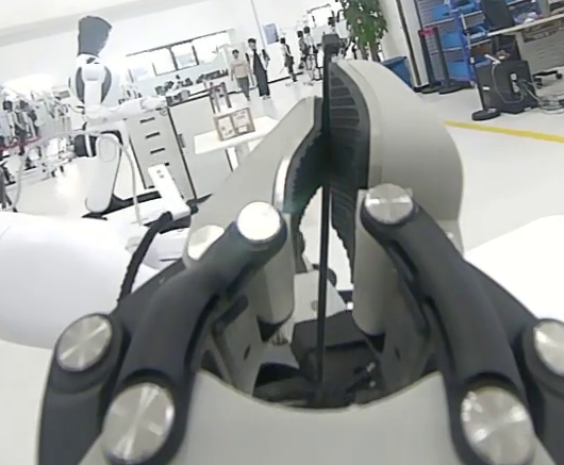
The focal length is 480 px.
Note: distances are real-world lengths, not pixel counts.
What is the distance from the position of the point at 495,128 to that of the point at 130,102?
8.709ft

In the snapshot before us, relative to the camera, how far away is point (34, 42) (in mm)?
6470

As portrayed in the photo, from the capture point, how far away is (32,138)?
6199 mm

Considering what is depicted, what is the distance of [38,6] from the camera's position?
248.84 inches

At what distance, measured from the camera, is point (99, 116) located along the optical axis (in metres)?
2.79

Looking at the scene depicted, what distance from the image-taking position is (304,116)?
10.9 centimetres

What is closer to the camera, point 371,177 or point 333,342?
point 371,177

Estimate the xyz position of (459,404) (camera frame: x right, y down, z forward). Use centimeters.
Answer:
(2.3, 2.1, 6.8)

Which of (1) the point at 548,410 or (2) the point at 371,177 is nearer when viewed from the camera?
(1) the point at 548,410

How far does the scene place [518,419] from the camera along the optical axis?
0.07 meters

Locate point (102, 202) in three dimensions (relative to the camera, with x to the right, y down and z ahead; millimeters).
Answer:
(-1132, -228, 3203)

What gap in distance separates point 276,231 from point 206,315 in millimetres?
18

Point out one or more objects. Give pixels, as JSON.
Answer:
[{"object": "thin black zip tie", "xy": [326, 222]}]

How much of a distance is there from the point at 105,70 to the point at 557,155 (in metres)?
2.75

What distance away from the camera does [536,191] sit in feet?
7.84

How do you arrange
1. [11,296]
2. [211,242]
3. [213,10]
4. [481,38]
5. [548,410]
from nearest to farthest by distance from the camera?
[548,410], [211,242], [11,296], [481,38], [213,10]

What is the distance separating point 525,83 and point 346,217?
4208 millimetres

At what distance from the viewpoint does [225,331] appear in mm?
88
